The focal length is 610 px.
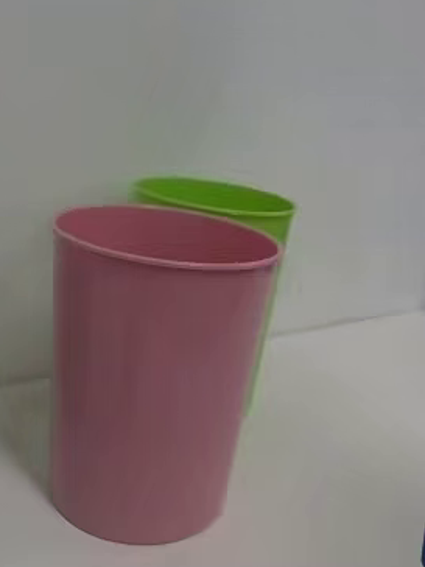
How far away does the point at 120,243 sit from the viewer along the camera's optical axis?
1.666ft

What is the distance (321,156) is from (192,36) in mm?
244

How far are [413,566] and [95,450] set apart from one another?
255 millimetres

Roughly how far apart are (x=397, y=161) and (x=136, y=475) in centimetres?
65.8

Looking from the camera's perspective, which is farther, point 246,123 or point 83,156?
point 246,123

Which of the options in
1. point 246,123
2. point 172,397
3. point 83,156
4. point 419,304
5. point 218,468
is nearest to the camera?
point 172,397

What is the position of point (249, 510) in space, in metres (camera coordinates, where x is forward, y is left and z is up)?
(0.492, -0.031, -0.189)

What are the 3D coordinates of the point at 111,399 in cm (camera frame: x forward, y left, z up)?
(40.0, 6.7, -7.7)

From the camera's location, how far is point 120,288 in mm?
371

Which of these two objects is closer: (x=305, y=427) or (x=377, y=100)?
(x=305, y=427)

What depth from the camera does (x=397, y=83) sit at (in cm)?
84.9

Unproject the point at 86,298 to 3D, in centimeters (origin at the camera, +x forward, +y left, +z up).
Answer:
(38.5, 7.9, -1.0)

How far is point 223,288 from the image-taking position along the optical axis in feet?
1.25

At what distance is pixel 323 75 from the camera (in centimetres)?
76.7

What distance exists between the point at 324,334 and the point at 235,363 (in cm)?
52.5

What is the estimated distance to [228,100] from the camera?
697 millimetres

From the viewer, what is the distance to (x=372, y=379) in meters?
0.79

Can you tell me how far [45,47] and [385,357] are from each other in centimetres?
58.1

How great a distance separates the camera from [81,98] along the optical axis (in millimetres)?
598

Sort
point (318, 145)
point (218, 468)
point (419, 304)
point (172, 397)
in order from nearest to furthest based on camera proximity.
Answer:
point (172, 397), point (218, 468), point (318, 145), point (419, 304)

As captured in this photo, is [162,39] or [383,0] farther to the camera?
[383,0]

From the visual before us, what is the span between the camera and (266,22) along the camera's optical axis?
695 mm

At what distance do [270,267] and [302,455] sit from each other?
0.858 feet
